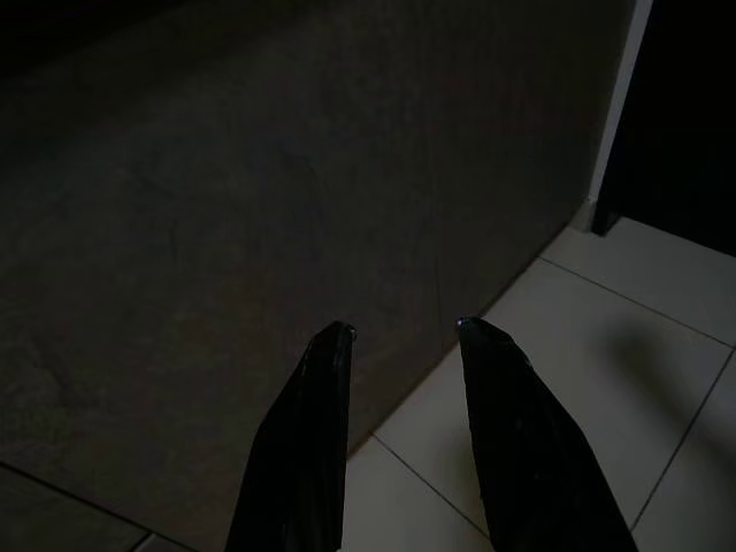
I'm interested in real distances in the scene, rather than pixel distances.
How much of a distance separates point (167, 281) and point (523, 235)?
733mm

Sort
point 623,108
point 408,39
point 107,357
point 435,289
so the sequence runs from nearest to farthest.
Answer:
point 107,357 < point 408,39 < point 435,289 < point 623,108

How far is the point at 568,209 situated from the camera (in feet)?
3.541

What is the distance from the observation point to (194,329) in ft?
1.425

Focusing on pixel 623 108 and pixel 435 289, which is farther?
pixel 623 108

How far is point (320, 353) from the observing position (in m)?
0.092

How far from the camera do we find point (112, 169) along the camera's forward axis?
316 mm

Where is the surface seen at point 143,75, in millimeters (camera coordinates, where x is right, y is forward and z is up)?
(-146, 302, 126)

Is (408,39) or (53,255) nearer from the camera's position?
(53,255)

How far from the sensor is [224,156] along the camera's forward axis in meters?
0.373

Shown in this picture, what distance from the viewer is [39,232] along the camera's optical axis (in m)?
0.302

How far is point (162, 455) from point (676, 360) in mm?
922

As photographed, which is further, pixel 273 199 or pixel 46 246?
pixel 273 199

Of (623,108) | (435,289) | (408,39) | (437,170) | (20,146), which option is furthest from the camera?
(623,108)

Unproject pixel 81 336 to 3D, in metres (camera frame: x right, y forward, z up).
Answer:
(-0.221, 0.357, -0.052)

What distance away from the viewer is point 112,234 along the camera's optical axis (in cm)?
33.6

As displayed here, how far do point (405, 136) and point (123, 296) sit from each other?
0.330 metres

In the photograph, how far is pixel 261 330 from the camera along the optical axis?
503 mm

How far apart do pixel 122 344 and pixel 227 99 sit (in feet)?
0.714

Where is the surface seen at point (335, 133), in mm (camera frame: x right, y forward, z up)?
(-32, 448, 130)

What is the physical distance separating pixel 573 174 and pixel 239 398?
0.816m

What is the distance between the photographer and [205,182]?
371mm

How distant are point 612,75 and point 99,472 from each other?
3.331ft
